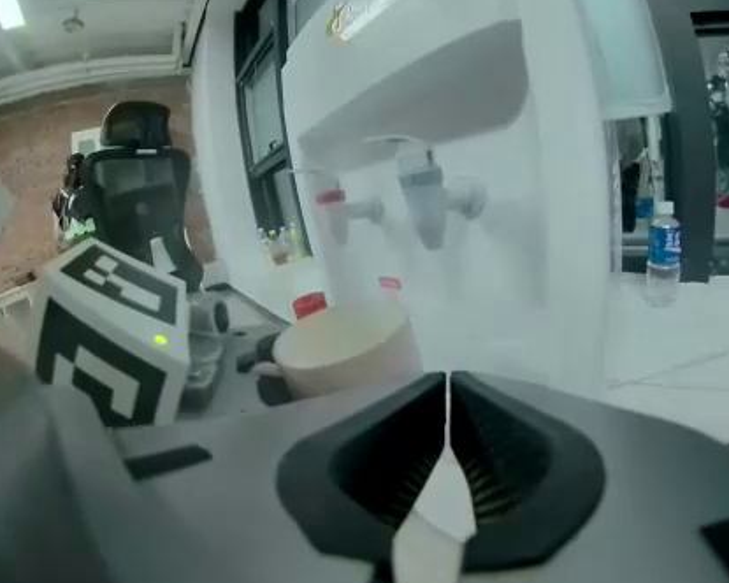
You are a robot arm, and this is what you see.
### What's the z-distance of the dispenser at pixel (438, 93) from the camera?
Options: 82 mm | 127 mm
127 mm

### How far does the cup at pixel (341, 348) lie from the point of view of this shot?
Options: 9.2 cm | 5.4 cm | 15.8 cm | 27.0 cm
15.8 cm

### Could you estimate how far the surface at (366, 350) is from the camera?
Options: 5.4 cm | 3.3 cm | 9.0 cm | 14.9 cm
14.9 cm

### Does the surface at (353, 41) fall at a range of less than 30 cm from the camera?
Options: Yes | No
Yes

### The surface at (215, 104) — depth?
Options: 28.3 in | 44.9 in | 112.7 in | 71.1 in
71.1 in

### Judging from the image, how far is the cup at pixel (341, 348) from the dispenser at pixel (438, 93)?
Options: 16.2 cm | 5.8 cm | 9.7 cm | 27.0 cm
16.2 cm

